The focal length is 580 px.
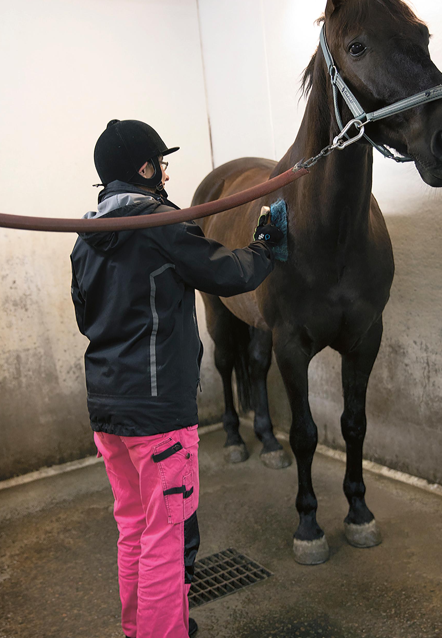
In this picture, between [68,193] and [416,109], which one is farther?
[68,193]

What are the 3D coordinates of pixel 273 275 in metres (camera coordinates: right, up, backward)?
(0.19, 0.16, -2.09)

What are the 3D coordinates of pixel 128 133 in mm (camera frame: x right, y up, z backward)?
(-242, 485, -1518)

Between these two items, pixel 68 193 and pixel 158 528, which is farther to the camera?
pixel 68 193

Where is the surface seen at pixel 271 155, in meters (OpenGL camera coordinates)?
(0.29, 0.95, -3.38)

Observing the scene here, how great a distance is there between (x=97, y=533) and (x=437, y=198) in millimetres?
2051

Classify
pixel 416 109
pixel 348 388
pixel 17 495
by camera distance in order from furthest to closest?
pixel 17 495 → pixel 348 388 → pixel 416 109

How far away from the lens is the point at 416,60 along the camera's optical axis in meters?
1.43

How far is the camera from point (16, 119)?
3155mm

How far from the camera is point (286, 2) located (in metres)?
3.02

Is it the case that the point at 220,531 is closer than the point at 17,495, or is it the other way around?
the point at 220,531

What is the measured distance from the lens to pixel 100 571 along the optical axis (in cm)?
229

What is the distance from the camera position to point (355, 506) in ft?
7.34

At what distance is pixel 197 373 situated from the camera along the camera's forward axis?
1.59m

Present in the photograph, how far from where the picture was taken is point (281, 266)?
2.05 m

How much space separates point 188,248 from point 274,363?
2.25 metres

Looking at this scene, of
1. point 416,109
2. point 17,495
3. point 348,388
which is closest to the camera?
point 416,109

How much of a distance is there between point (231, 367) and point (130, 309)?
1.98m

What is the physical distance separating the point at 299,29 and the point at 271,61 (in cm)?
30

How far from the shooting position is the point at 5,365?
324cm

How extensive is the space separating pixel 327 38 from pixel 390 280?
2.94ft

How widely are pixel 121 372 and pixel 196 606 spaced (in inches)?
39.3

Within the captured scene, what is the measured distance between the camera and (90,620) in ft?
6.48
